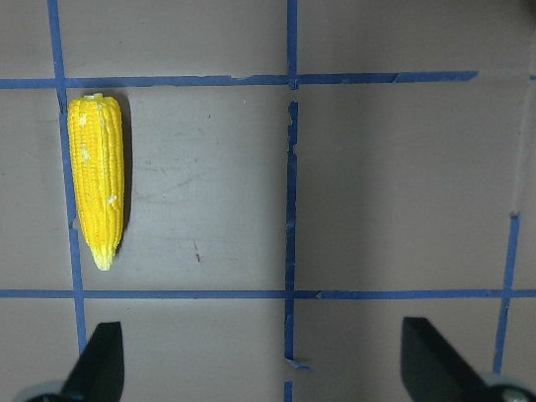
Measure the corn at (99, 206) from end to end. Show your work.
Actual size: about 18.3 cm
Opposite edges: (93, 95), (103, 269)
Apparent size = sqrt((103 - 93)^2 + (269 - 95)^2) = 174 px
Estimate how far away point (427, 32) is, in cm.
45.0
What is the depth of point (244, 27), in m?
0.455
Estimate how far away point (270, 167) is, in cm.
48.5
